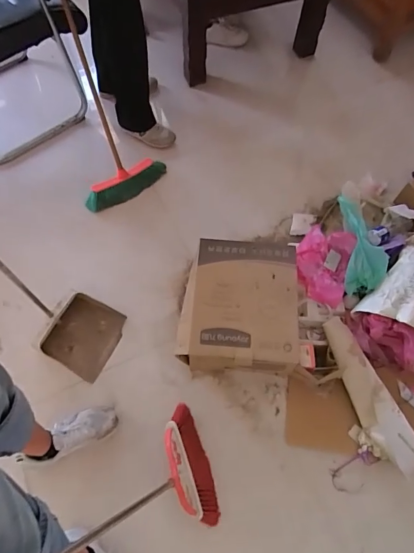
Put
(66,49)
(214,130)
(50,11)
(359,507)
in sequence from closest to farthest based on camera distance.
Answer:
(359,507) → (50,11) → (66,49) → (214,130)

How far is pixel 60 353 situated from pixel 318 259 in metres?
0.969

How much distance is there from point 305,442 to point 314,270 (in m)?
0.594

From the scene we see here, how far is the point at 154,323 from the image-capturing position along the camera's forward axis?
1.375m

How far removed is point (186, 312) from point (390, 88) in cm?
151.9

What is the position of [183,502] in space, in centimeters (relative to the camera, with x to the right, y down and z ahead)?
(-6.9, 65.7, 112.0)

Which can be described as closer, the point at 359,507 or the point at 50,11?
the point at 359,507

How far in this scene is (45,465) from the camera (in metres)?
1.138

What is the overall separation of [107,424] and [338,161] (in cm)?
173.4

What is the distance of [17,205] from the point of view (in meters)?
1.601

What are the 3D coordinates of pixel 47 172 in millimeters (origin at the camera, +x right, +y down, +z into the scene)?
(-682, -443, 1644)

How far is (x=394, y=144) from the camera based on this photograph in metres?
1.991

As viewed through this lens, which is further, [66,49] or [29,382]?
[66,49]

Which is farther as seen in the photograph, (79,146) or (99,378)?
(79,146)

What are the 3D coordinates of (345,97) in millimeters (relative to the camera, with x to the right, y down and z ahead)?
(699, -904, 1945)

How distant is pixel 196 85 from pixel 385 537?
6.443ft

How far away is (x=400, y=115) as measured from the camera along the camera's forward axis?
1916 millimetres

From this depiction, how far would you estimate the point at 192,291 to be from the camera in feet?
4.243

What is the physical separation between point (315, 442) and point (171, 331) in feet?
2.014

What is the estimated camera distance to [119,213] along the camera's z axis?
160.9cm

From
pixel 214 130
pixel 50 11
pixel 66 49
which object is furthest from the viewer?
pixel 214 130

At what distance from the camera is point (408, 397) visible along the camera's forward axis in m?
1.321

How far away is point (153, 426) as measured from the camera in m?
1.246
